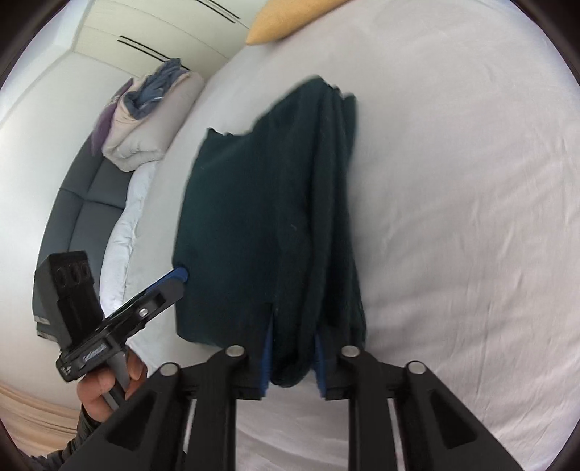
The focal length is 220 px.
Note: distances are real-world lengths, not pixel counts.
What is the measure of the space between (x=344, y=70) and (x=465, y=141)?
0.680ft

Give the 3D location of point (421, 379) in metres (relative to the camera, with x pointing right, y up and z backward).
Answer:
(0.044, -0.044, -0.056)

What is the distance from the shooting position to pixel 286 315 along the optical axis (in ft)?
0.334

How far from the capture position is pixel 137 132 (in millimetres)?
823

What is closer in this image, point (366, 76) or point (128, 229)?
point (366, 76)

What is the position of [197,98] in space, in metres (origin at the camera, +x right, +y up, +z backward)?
(-0.555, 0.894, -1.009)

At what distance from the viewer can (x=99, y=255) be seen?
1002 mm

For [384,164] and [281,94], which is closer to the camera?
[384,164]

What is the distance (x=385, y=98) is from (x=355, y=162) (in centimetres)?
8.5

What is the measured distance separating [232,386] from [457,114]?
0.225m

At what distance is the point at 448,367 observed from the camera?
91 mm

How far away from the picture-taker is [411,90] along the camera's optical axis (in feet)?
0.492

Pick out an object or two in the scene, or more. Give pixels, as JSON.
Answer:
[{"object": "grey sofa", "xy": [73, 225]}]

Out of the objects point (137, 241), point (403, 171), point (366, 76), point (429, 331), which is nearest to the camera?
point (429, 331)

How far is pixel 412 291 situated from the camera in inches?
4.75

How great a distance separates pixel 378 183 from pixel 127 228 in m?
1.158

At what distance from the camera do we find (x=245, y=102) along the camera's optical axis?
0.403 metres

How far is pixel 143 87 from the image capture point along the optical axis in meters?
0.724
